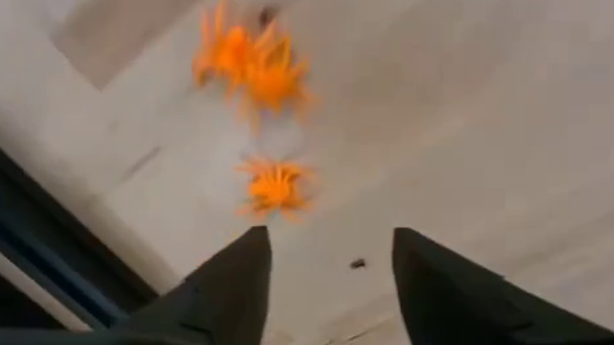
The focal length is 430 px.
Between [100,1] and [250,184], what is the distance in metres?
0.078

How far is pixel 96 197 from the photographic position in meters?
0.163

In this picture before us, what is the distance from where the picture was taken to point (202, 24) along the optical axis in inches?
5.29

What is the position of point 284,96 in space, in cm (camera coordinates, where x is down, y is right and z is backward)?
(-2.6, -0.7, -14.2)

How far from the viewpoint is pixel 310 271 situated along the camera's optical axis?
0.171 meters

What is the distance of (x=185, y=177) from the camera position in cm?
15.7

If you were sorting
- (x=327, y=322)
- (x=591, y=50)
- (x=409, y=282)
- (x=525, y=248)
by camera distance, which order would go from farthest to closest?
(x=327, y=322), (x=525, y=248), (x=591, y=50), (x=409, y=282)

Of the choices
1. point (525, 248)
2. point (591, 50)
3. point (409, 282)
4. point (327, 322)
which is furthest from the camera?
point (327, 322)

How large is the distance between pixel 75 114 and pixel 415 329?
5.22 inches

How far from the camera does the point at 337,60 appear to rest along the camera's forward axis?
0.137 meters

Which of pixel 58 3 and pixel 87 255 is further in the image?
pixel 87 255

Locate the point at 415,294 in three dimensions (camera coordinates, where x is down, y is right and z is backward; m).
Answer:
(0.026, 0.023, -0.090)

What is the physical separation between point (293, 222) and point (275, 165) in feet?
0.081

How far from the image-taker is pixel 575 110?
139mm

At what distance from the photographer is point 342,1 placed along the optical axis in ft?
0.426

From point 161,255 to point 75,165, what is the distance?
1.91 inches

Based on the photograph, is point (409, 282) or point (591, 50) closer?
point (409, 282)

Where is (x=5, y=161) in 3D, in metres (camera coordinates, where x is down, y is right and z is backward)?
(-0.004, -0.114, -0.156)

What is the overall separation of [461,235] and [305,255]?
0.060 meters

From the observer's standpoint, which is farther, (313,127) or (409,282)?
(313,127)

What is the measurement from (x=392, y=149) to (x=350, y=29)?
0.141 feet

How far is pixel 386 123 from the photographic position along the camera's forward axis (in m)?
0.145

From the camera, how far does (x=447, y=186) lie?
15.3cm
